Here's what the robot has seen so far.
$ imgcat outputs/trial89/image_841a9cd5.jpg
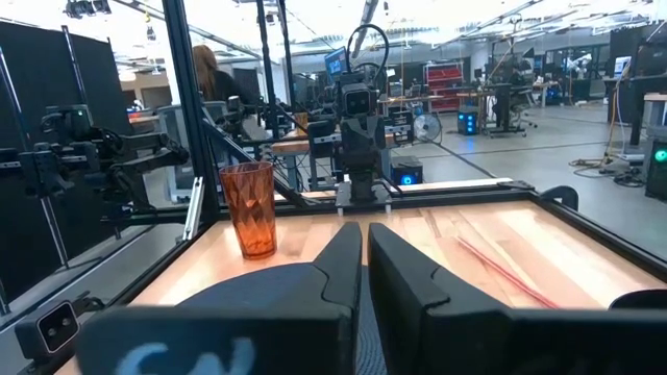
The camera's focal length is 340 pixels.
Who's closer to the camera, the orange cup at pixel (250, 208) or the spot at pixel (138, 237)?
That's the orange cup at pixel (250, 208).
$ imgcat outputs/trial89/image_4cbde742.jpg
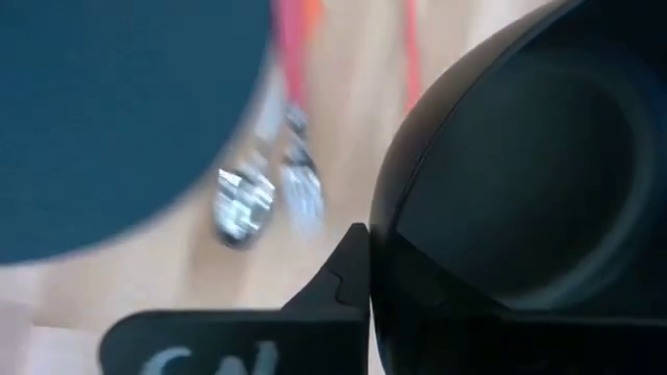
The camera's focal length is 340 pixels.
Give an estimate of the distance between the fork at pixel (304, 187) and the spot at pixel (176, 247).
Around 0.11 m, point to point.
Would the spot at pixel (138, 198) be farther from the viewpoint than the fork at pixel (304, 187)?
No.
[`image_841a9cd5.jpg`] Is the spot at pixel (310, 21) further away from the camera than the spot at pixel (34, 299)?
Yes.
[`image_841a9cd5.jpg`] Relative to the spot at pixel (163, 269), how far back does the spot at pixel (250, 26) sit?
3.98 m farther.
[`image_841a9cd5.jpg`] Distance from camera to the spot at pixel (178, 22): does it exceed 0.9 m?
No.
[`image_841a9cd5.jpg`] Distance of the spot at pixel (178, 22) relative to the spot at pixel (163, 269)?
About 0.50 m, straight-line.
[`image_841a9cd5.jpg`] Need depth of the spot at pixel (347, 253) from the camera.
I'd say 0.08 m.
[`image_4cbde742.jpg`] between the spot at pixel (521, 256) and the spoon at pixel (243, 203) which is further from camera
Farther: the spoon at pixel (243, 203)
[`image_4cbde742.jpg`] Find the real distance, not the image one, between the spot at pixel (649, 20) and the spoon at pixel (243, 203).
0.25 m or so.
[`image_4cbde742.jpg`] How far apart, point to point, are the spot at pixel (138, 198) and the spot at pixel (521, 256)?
Best guess: 0.25 m.
